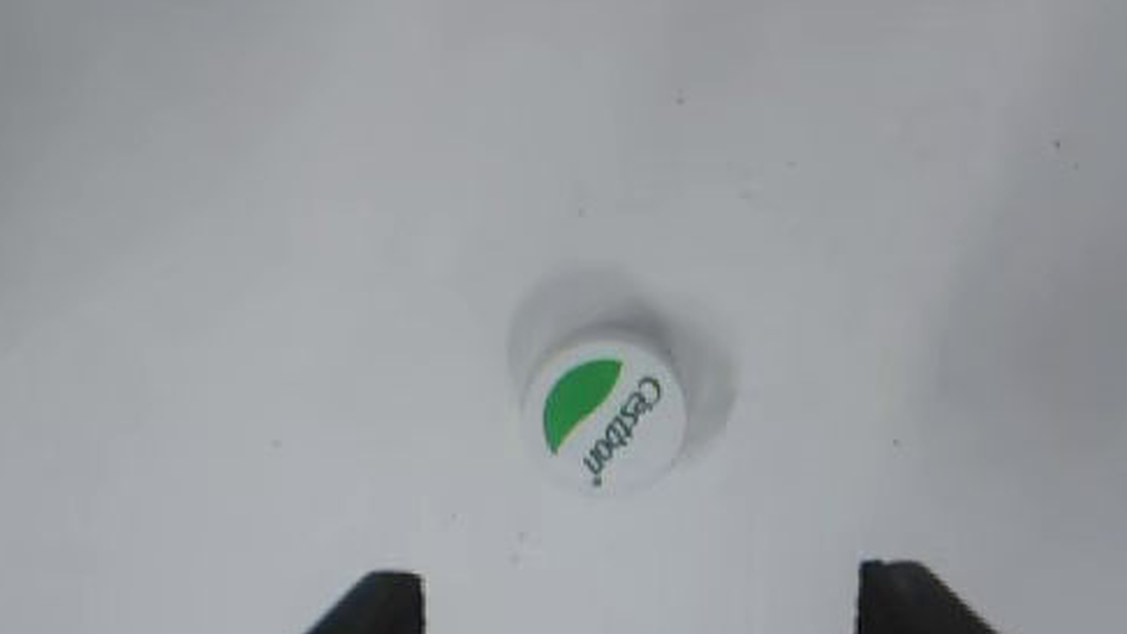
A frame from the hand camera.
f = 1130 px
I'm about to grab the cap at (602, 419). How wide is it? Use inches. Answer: 1.1 inches
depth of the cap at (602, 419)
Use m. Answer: 0.201 metres
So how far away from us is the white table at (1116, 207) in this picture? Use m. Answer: 0.204 metres
